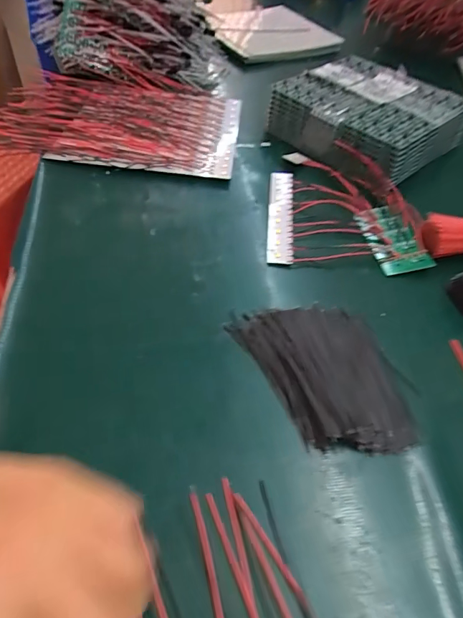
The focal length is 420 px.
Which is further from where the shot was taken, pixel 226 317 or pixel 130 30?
pixel 130 30

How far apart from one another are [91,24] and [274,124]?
1.014ft

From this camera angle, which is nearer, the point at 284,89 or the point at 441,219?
the point at 441,219

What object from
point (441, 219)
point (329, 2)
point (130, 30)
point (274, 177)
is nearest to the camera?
point (441, 219)

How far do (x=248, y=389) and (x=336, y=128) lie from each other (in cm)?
34.8

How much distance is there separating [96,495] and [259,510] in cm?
11.5

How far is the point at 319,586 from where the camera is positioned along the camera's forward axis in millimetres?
239

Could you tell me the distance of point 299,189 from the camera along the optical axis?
1.587ft

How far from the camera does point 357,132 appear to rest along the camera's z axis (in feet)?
1.603

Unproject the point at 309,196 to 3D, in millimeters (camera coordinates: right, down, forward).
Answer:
(89, -127, 474)

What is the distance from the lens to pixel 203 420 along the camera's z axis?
11.89 inches

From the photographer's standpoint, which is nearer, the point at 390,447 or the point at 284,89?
the point at 390,447

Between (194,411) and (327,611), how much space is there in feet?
0.471

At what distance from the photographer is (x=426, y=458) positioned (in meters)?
0.290

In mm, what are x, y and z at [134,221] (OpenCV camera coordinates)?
(-100, -90, 432)

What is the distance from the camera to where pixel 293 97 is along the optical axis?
530 mm

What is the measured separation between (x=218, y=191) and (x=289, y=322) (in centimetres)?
20.6

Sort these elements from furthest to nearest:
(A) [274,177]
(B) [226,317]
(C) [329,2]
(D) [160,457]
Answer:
(C) [329,2]
(A) [274,177]
(B) [226,317]
(D) [160,457]

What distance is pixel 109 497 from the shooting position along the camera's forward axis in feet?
0.633

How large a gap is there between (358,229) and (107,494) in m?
0.356

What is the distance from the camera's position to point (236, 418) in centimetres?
30.1

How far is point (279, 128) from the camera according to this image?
560 millimetres

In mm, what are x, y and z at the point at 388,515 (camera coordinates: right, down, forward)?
(99, 130, 265)
